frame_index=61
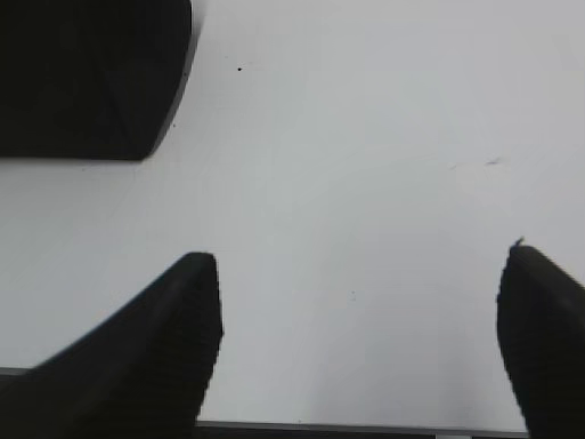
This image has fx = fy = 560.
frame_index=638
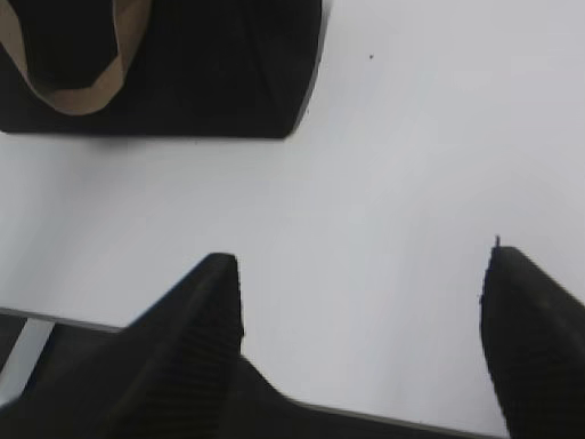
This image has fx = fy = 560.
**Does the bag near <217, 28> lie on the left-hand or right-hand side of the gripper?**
Left

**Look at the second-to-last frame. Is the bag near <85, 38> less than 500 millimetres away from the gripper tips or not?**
Yes

